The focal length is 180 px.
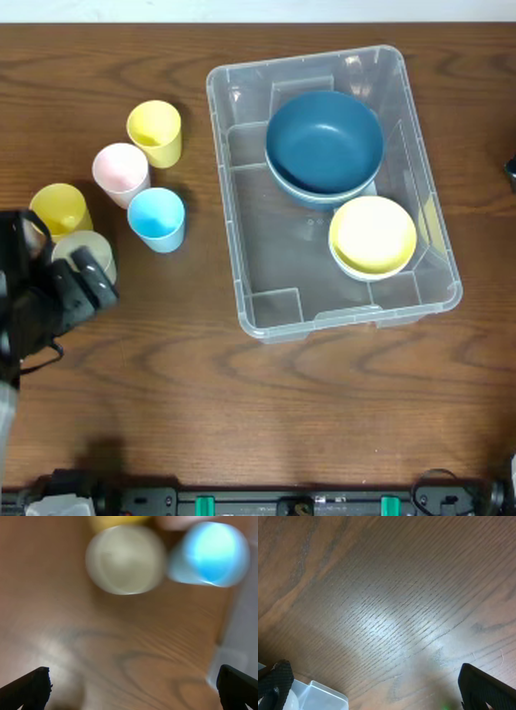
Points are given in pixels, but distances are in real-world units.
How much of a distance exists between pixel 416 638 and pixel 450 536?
5.06 inches

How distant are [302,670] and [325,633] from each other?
2.92 inches

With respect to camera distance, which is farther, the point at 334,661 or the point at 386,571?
the point at 334,661

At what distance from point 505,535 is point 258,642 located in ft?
1.02

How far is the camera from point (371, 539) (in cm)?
17.3

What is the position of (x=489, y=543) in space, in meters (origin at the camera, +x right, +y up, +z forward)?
(0.108, 0.074, 0.192)

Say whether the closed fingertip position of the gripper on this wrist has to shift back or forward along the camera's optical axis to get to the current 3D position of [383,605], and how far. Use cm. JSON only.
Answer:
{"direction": "forward", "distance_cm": 11.4}

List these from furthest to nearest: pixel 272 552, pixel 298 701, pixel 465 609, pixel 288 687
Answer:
1. pixel 298 701
2. pixel 465 609
3. pixel 272 552
4. pixel 288 687

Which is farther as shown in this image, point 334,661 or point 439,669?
point 439,669

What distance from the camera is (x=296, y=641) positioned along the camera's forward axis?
216 millimetres

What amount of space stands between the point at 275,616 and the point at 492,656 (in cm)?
30.7

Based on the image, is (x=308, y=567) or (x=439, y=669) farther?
(x=439, y=669)

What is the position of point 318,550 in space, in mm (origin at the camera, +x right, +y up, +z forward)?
(-69, 63, 171)

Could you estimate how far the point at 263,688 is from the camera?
0.227ft

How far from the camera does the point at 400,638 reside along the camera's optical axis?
23.5cm

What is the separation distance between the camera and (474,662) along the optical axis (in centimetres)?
27.3

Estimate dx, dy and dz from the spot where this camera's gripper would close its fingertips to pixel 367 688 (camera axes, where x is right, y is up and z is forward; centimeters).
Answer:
(-2.3, -8.4, 17.6)

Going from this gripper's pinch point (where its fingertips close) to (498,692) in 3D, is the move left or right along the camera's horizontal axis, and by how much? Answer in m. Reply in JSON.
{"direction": "right", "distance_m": 0.050}

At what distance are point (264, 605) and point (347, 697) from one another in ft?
0.61

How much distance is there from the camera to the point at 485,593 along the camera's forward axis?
21.9 centimetres

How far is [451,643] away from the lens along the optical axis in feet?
0.82

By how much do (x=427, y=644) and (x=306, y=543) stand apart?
19.2 cm

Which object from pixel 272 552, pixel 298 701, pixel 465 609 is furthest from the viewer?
pixel 298 701

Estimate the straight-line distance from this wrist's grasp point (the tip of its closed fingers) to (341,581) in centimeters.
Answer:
12.4

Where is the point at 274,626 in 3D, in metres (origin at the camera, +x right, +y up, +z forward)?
(-0.138, -0.017, 0.203)

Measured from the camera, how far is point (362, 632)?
22.2cm

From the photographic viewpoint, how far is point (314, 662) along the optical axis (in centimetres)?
23.5
